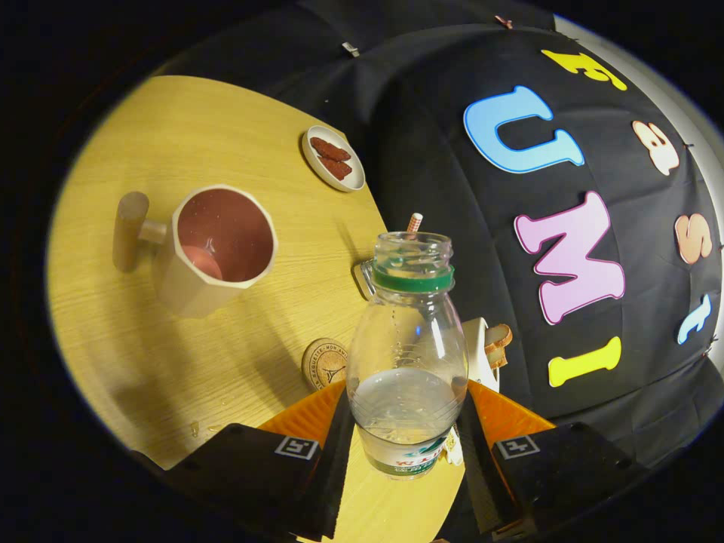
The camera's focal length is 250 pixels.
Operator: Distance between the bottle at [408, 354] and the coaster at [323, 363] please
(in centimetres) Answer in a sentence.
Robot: The bottle at [408, 354] and the coaster at [323, 363] sit about 22.3 centimetres from each other.
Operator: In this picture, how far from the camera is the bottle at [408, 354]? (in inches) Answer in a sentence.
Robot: In camera coordinates, the bottle at [408, 354] has a depth of 3.5 inches.
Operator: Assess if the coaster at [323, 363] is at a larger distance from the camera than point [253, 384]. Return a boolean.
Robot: True
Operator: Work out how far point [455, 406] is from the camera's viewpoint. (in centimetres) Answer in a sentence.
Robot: Point [455, 406] appears at a camera distance of 9.0 centimetres.
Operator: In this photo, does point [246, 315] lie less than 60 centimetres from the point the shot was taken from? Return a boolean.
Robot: True
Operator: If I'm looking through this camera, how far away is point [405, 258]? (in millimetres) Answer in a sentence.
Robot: From the viewpoint of this photo, point [405, 258] is 87 millimetres away.
